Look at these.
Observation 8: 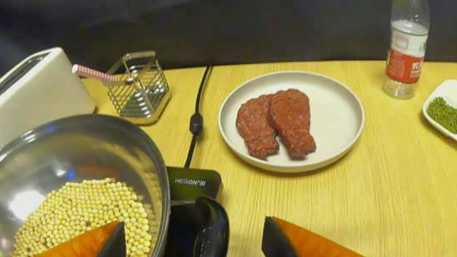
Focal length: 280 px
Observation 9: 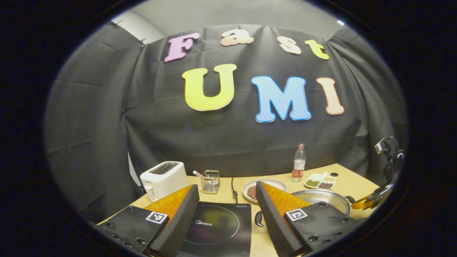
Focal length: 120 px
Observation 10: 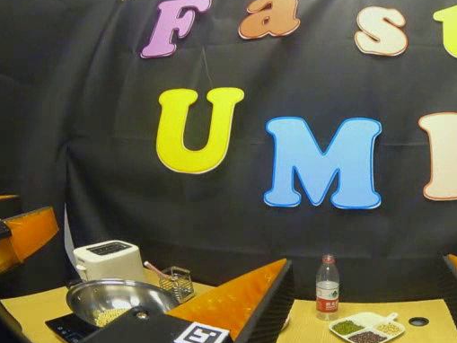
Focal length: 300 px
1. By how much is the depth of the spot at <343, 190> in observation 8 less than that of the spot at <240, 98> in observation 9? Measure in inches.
15.5 in
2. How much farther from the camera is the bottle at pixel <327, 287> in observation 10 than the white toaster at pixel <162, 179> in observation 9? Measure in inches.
10.7 in
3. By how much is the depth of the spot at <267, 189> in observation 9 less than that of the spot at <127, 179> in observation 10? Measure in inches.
36.4 in
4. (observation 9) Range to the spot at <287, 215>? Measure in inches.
2.4 in
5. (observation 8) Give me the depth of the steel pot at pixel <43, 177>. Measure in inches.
10.2 in
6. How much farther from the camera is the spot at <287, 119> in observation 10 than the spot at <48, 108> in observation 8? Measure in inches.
20.7 in
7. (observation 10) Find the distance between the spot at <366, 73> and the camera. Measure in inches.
31.2 in
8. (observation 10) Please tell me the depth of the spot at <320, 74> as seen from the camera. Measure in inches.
33.5 in
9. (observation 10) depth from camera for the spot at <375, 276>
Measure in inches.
27.9 in
